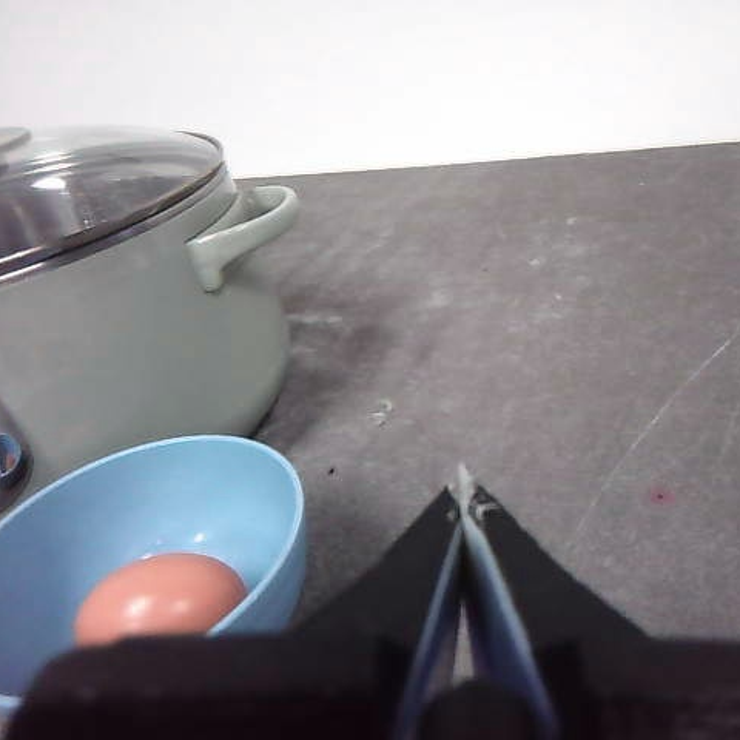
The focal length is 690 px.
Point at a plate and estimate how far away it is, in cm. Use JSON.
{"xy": [51, 563], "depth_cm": 27.0}
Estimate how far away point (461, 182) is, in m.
0.722
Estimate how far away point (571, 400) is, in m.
0.373
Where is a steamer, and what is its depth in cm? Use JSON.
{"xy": [114, 339], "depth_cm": 28.3}
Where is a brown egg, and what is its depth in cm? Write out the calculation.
Position in the image: (162, 597)
Edges: (82, 604), (246, 586)
Apparent size = sqrt((246 - 82)^2 + (604 - 586)^2) = 165 px
True size ≈ 5.7 cm
Depth = focal length * true size / apparent size = 690 * 5.7 / 165 = 23.8 cm
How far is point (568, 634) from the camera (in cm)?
8.0
